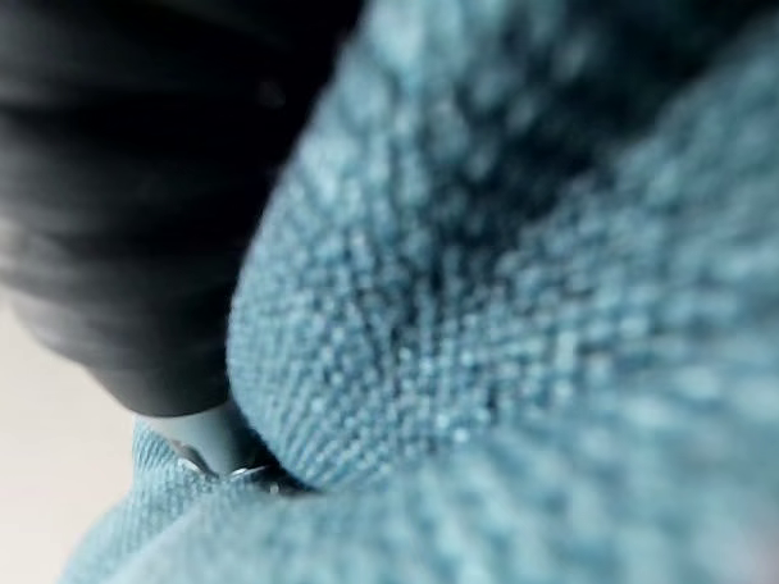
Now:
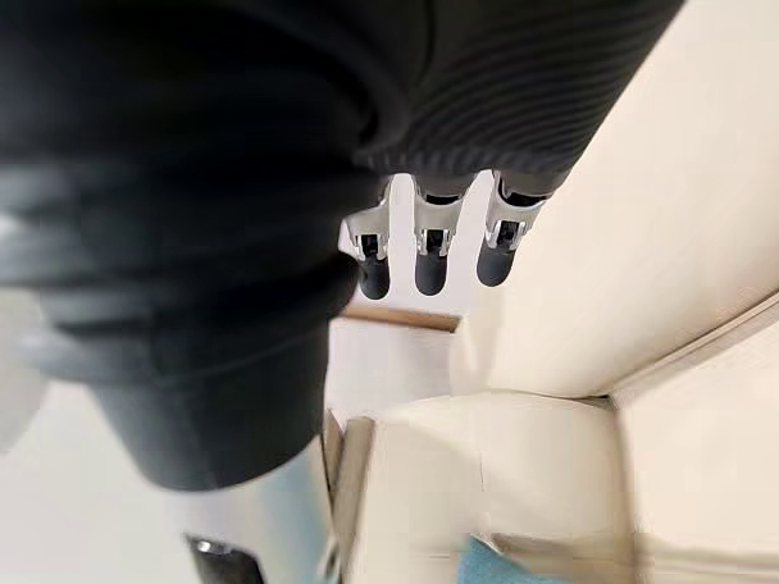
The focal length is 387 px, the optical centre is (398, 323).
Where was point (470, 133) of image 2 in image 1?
moved
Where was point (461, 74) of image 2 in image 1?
moved
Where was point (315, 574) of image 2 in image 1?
moved
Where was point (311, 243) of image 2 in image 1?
on the gripper
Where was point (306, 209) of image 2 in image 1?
on the gripper
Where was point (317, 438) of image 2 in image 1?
on the gripper
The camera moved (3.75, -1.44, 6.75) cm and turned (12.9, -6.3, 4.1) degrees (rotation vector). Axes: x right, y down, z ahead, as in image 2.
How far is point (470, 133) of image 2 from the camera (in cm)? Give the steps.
Same point in image 1: it moved, so can't triangulate
Depth by eye ≈ 7.5 cm
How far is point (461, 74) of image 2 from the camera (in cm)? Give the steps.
Same point in image 1: it moved, so can't triangulate
Depth by eye ≈ 5.5 cm
